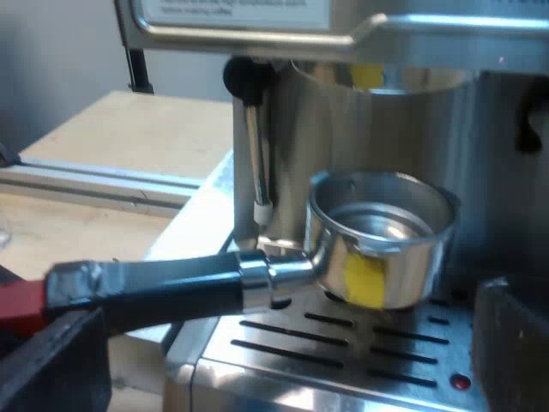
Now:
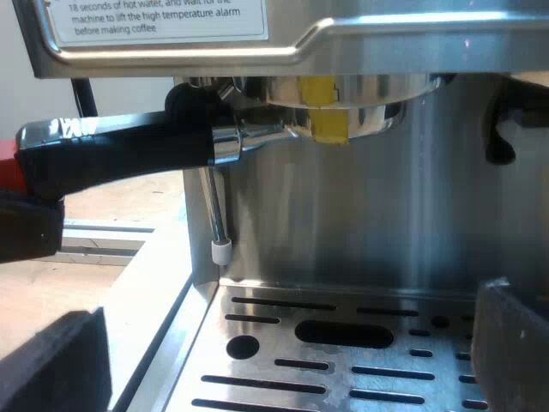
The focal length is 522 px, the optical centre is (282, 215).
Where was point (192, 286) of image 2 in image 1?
[233, 241]
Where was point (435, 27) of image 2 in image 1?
[477, 29]
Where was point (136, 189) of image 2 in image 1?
[183, 146]
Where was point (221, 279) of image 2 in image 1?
[260, 237]
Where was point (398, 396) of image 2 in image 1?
[414, 355]
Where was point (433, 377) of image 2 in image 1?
[448, 342]
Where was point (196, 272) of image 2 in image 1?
[238, 228]
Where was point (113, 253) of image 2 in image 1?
[161, 205]
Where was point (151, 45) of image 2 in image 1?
[225, 26]
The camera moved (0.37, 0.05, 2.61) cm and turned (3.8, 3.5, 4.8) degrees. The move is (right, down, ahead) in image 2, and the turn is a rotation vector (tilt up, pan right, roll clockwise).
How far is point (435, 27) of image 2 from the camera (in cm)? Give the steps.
Match in image 1: (477, 29)
Lens distortion: small
Without the rotation = (477, 29) rotated by (-3.8, -3.5, -4.8) degrees = (424, 57)
Parallax in y = 57 - 27 = 30 px
Pixels from centre = 57 - 215 = -158 px
Depth = (focal length * move down - pixels from centre * move ahead) / parallax = (522 * 0.05 - (-158) * 2.61) / 30 = (26.1 - (-412.38)) / 30 = 438.48 / 30 = 14.6 cm
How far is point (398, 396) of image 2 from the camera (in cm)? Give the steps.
Match in image 1: (414, 355)
Lens distortion: small
Without the rotation = (414, 355) rotated by (-3.8, -3.5, -4.8) degrees = (395, 380)
Parallax in y = 380 - 396 = -16 px
Pixels from centre = 380 - 215 = 165 px
Depth = (focal length * move down - pixels from centre * move ahead) / parallax = (522 * 0.05 - 165 * 2.61) / (-16) = (26.1 - 430.65) / (-16) = -404.55 / (-16) = 25.3 cm
